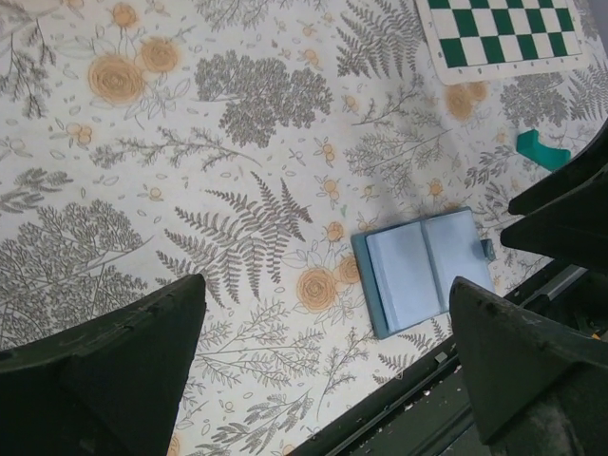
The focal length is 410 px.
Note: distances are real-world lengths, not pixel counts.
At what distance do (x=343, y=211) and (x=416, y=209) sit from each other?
90 mm

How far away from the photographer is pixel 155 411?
10.9 cm

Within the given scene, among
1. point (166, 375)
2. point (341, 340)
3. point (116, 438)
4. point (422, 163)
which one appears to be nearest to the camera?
point (116, 438)

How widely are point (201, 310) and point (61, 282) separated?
0.645 ft

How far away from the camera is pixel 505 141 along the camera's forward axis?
506 mm

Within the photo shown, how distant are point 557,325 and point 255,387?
286 millimetres

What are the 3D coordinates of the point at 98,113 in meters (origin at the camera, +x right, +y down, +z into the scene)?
(-0.156, -0.087, 0.319)

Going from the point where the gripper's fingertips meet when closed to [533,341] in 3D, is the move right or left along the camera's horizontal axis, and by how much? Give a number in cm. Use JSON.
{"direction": "right", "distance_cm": 4.1}

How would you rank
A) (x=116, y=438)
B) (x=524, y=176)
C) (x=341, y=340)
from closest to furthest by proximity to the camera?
(x=116, y=438) → (x=341, y=340) → (x=524, y=176)

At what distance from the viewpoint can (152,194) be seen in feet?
1.073

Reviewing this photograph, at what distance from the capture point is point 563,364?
0.072m

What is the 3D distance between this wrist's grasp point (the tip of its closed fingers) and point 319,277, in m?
0.228

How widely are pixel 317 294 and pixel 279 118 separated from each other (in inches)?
6.54

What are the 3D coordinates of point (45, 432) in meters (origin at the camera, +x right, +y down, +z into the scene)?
(-0.043, 0.034, 0.069)

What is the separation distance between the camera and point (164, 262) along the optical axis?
0.324 metres

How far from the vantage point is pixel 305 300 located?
1.203ft

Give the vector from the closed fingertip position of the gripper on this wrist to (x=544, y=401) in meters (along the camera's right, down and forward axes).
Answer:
(0.041, 0.015, -0.071)

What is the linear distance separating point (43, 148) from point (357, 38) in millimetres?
310

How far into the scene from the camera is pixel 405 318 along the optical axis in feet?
1.290

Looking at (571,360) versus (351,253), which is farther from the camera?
(351,253)

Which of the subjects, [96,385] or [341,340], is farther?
[341,340]

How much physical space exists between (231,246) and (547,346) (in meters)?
0.289

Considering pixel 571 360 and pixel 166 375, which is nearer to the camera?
pixel 571 360

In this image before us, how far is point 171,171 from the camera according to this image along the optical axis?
1.100 feet

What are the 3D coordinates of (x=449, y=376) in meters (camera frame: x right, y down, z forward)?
(0.155, 0.157, 0.420)

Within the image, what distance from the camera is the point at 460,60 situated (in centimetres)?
48.8

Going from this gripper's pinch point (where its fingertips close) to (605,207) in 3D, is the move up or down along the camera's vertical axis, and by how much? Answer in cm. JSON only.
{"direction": "up", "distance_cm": 3.4}
